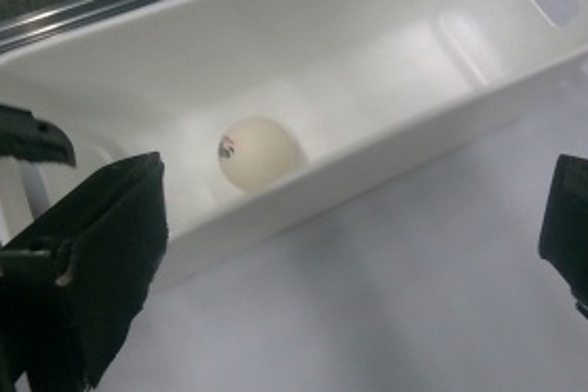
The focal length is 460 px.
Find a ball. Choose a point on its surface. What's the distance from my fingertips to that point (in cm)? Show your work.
Where the fingertips would meet: at (343, 179), depth ~ 11.2 cm
Ball: at (255, 154), depth ~ 26.2 cm
Ahead = object depth - fingertip depth = 26.2 - 11.2 = 15.0 cm
Right of the fingertips ~ -3.8 cm
Down from the fingertips ~ -0.6 cm
Total distance = sqrt(ahead**2 + right**2 + down**2) = sqrt(15.0**2 + (-3.8)**2 + (-0.6)**2) = 15.5 cm
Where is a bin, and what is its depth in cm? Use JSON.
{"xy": [534, 49], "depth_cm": 26.8}
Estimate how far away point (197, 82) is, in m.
0.254
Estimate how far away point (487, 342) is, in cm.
24.0
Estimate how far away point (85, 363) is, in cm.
6.5
